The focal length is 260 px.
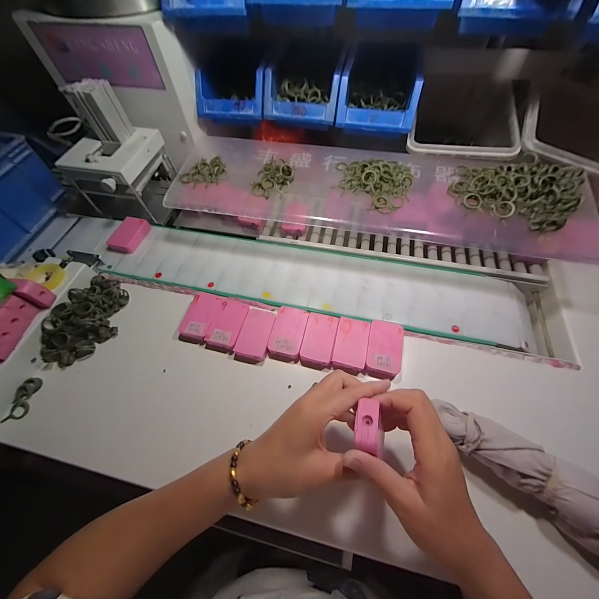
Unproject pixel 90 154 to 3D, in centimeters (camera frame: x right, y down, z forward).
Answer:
(-34.6, -24.1, 43.8)

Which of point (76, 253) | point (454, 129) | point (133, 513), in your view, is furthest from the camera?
point (454, 129)

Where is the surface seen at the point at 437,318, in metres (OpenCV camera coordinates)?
(0.204, 0.028, 0.391)

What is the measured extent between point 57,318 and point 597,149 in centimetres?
90.2

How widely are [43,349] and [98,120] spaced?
0.369 meters

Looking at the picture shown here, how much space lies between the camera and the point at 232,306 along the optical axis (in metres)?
0.401

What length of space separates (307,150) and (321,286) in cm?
23.6

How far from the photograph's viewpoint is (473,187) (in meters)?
0.369

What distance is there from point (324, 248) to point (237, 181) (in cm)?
18.1

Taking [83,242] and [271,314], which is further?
[83,242]

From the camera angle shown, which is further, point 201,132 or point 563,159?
point 201,132

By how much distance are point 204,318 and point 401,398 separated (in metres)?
0.285

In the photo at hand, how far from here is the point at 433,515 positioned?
7.75 inches

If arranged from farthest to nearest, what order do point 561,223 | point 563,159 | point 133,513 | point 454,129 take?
1. point 454,129
2. point 563,159
3. point 561,223
4. point 133,513

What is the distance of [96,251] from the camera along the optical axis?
1.575 feet

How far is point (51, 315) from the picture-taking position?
14.81 inches

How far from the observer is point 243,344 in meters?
0.370

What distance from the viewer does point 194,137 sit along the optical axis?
49.7cm

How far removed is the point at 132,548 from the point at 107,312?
0.309 m

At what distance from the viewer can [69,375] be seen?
0.379m

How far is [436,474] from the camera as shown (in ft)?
0.671

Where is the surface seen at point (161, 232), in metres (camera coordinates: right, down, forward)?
(-0.258, -0.125, 0.494)

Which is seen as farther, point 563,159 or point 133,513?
point 563,159
